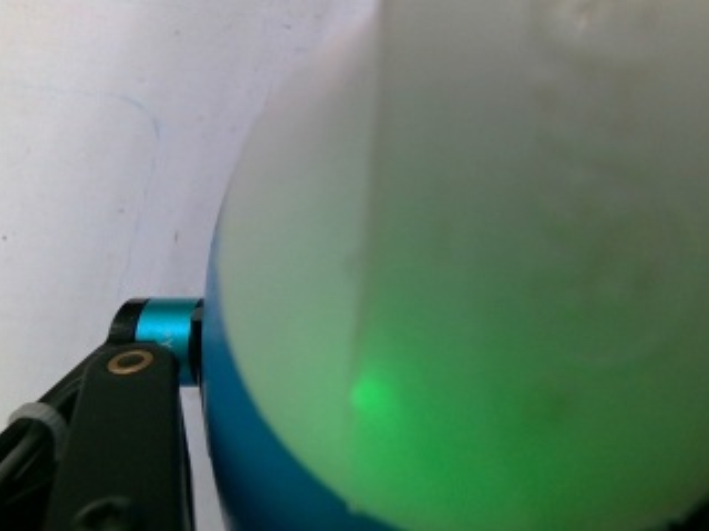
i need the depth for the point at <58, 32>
I'd say 31.7 cm.
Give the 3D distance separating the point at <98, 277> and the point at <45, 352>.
Approximately 5.1 cm.
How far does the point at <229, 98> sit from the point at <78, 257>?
13.4 cm
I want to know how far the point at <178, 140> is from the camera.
The camera is 30.0 cm from the point at <178, 140>.
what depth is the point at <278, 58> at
The point at <278, 58> sits about 31.2 cm away.
